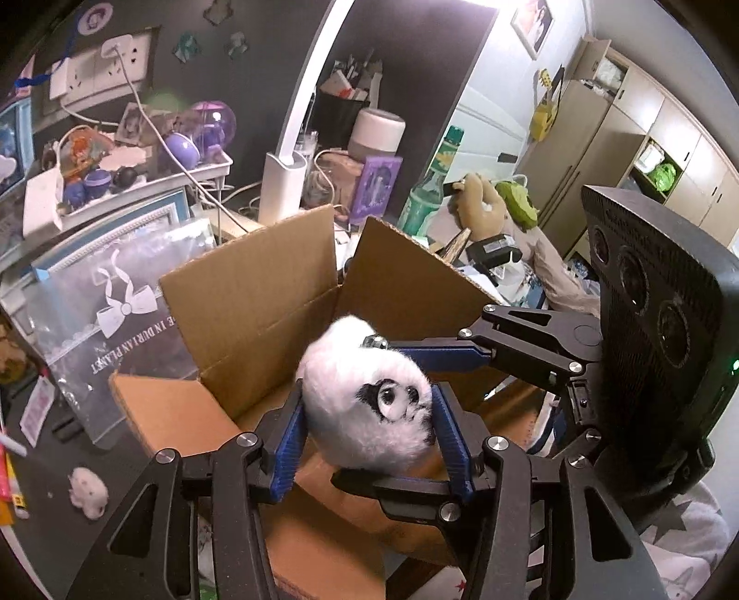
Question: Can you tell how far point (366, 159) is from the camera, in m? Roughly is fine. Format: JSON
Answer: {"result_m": 0.42}

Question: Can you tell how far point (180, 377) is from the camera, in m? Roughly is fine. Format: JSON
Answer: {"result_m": 0.24}

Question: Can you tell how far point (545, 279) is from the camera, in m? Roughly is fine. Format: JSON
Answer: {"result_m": 1.21}

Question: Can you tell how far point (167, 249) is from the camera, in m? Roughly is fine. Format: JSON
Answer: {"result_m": 0.23}

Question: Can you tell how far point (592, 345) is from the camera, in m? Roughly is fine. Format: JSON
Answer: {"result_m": 0.11}

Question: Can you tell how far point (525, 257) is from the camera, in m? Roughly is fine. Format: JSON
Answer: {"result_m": 1.26}

